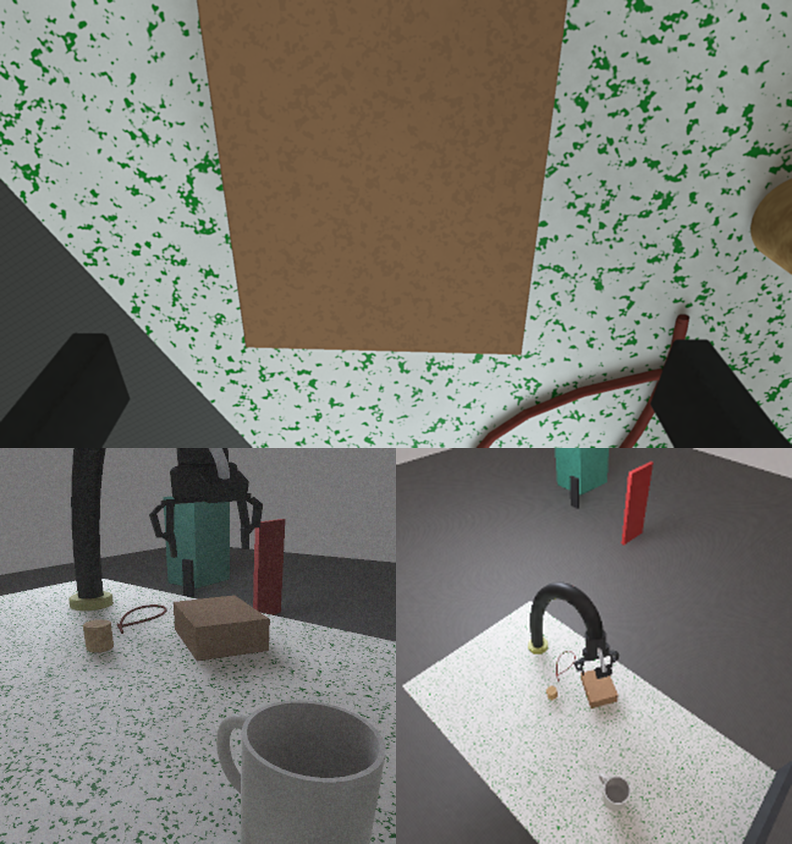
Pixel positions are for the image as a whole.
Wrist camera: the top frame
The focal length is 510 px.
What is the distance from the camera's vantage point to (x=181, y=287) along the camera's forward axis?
24.8cm

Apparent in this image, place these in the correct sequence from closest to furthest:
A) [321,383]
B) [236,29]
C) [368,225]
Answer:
[236,29], [368,225], [321,383]

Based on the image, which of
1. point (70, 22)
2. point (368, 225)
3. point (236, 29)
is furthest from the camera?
point (70, 22)

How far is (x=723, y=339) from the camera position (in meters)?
0.249

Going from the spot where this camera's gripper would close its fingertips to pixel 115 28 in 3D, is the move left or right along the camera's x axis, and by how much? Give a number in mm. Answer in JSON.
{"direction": "left", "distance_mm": 110}

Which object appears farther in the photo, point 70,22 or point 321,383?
point 321,383

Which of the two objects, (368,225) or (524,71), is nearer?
(524,71)

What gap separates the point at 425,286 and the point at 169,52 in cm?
13.8

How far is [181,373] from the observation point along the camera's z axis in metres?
1.117

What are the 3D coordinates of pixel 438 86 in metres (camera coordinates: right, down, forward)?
(0.013, -0.042, 0.157)

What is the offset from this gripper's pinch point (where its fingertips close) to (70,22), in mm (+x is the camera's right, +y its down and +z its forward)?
(-128, -107, 104)

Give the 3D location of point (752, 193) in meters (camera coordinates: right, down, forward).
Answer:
(0.154, -0.013, 0.219)

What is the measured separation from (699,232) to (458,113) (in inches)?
5.50

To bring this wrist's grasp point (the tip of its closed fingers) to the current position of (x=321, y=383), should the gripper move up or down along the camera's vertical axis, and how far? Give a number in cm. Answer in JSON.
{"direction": "down", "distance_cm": 5.7}

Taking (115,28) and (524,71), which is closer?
(524,71)

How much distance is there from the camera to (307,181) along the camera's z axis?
0.560 ft

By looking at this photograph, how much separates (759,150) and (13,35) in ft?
1.011

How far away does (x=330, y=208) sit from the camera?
175mm

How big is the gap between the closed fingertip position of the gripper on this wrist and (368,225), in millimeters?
85

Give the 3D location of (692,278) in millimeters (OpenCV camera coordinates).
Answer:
(139, 26, 236)

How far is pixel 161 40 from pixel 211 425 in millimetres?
1163

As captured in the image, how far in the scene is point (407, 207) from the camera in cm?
17.3

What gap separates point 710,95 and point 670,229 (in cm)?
6.0

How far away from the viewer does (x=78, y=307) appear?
1055mm

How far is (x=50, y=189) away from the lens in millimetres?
230

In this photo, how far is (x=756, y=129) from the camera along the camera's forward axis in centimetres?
20.7

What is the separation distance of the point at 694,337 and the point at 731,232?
0.057m
